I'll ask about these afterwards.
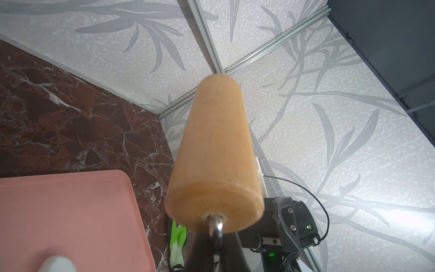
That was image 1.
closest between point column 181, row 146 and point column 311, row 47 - point column 181, row 146
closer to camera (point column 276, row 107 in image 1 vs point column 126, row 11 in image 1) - point column 126, row 11 in image 1
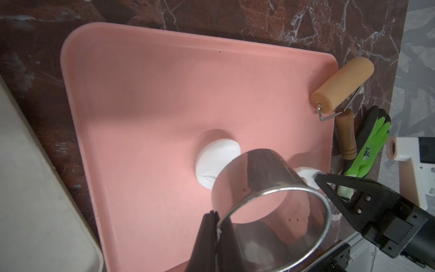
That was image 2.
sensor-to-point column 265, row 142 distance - 9.3 inches
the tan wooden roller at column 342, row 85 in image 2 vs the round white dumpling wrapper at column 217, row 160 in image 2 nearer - the round white dumpling wrapper
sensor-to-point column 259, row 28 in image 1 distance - 25.5 inches
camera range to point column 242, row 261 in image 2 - 2.4 inches
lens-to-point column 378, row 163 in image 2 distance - 17.8 inches
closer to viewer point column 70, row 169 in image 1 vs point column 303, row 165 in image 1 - point column 70, row 169 in image 1
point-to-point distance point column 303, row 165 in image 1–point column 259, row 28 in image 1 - 22.9 inches
